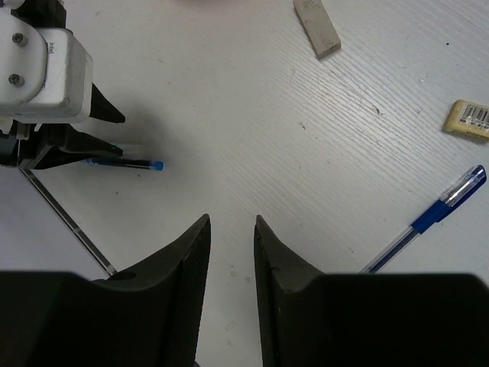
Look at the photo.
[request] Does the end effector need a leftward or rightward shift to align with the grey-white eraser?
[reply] right
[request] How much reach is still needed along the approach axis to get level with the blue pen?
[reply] 4.5 centimetres
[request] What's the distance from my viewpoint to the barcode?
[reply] 21.5 centimetres
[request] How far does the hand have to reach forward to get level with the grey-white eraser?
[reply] 17.9 centimetres
